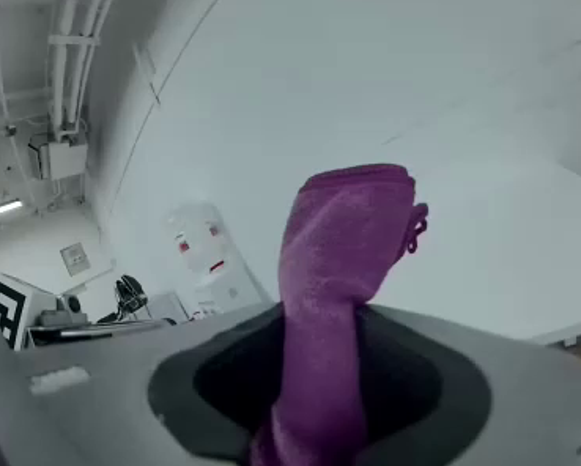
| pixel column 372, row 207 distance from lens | 4.2 inches |
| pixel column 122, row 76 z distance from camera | 68.7 inches |
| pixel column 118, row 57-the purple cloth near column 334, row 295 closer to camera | the purple cloth near column 334, row 295 |
